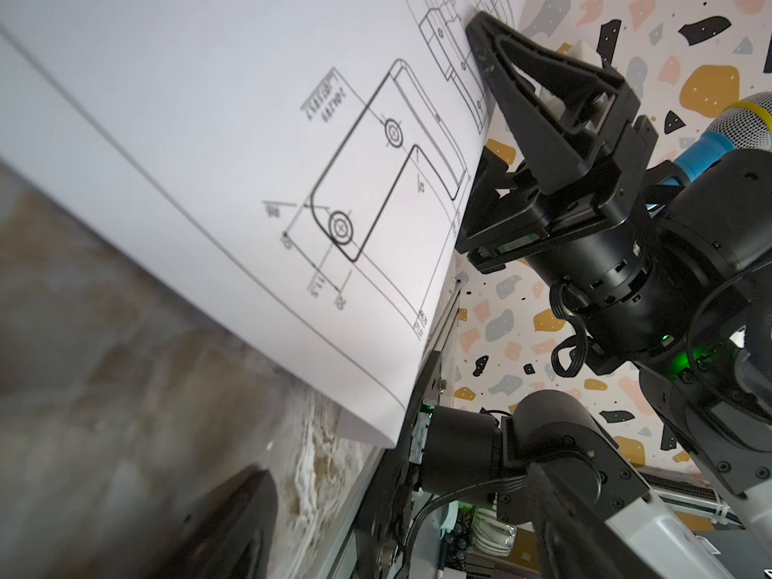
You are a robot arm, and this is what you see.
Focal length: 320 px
Which way and how far, horizontally and vertically, to line the fingers up with the drawing sheet at x=197, y=126?
left: 3.4 cm, then up: 8.8 cm

So how far away from us is the drawing sheet at x=197, y=126 in this picture?
5.5 cm

